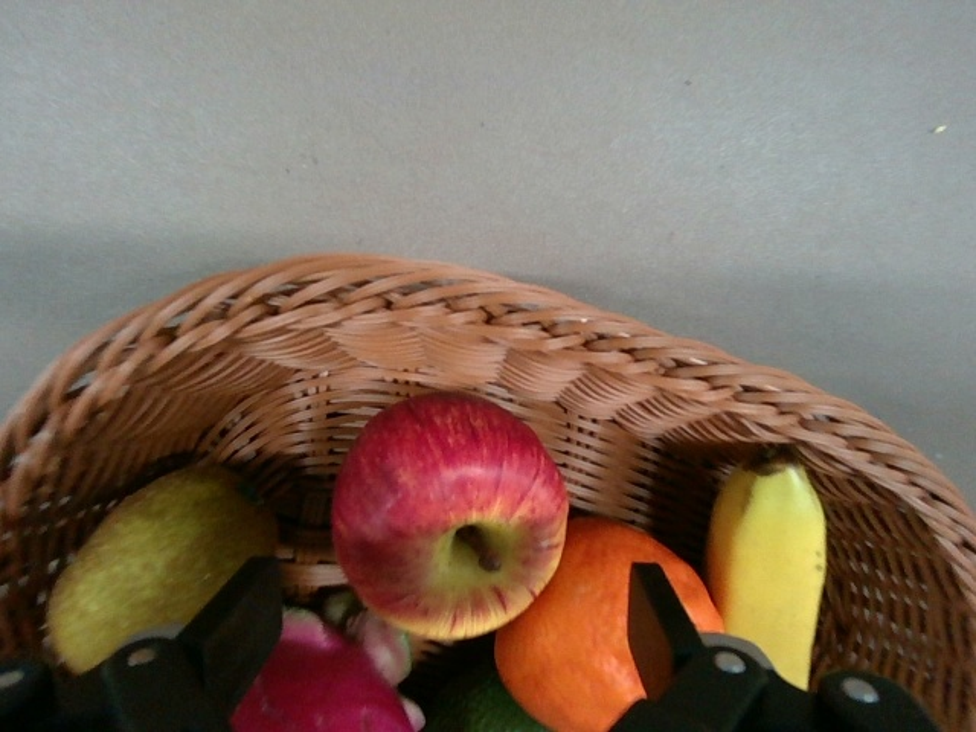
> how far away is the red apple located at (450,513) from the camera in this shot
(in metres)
Maybe 0.157 metres.
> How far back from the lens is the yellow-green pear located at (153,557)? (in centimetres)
16.1 centimetres.
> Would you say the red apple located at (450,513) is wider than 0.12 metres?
No
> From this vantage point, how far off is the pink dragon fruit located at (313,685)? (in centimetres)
The pink dragon fruit located at (313,685) sits about 16.8 centimetres away.
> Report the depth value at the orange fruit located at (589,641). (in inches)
Around 6.9 inches.
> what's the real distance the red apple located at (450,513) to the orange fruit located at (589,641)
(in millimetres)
61 millimetres or so.
